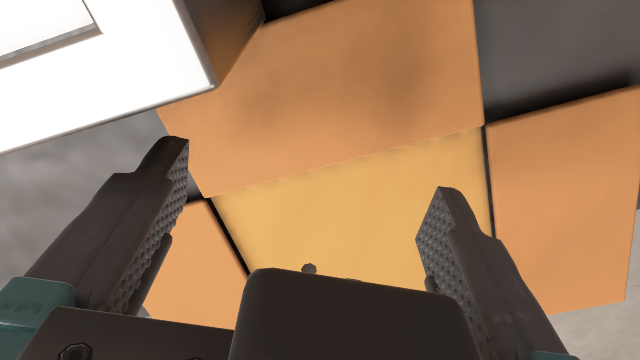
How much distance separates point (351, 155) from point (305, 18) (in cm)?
6.4

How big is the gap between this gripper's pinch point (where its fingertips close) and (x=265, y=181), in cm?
4.5

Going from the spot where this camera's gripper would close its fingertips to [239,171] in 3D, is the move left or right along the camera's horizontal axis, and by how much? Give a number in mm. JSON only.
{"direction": "left", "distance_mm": 35}

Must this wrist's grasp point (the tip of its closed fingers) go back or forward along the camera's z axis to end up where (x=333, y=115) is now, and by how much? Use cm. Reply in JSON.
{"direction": "forward", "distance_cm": 2.0}

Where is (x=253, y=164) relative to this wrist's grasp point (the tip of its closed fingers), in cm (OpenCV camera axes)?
(-2.8, -1.2, 3.3)

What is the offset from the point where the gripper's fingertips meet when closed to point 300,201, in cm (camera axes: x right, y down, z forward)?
(-0.7, 0.6, 5.2)

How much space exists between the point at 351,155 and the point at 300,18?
65 mm

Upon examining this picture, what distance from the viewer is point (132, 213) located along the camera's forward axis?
106mm

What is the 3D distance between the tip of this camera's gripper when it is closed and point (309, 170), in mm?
36

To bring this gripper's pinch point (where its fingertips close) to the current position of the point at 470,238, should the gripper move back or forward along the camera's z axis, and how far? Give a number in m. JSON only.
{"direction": "back", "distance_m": 0.029}

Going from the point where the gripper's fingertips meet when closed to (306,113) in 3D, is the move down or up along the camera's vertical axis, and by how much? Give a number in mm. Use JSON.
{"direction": "up", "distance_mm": 35}

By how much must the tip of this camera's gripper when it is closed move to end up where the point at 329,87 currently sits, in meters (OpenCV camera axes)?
(0.008, -0.045, 0.013)

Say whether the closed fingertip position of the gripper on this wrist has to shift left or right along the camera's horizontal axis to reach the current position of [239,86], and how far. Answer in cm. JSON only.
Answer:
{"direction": "left", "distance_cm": 3.1}

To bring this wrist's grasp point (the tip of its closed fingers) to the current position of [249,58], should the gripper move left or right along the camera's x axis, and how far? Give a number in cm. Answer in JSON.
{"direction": "left", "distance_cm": 2.5}

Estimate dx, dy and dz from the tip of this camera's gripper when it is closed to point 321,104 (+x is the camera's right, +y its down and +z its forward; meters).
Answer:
(0.004, -0.038, 0.017)

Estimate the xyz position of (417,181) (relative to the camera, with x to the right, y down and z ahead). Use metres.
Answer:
(0.049, 0.001, 0.203)

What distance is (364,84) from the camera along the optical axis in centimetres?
17.1

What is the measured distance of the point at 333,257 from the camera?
0.230m

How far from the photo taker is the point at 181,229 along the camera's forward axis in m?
0.212

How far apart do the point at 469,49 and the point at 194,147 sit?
0.418 feet
